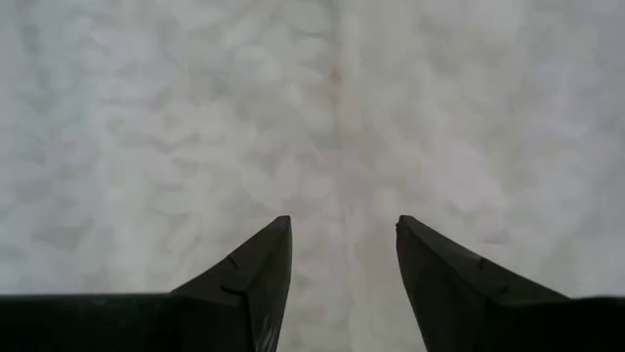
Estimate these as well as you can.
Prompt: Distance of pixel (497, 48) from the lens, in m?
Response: 0.153 metres

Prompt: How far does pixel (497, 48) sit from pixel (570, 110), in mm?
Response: 48 millimetres

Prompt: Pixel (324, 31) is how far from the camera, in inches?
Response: 6.1 inches

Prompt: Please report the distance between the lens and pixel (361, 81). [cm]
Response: 15.4 centimetres

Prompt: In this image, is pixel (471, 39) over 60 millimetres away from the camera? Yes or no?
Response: Yes

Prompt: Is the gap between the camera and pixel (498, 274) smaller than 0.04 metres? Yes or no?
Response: No

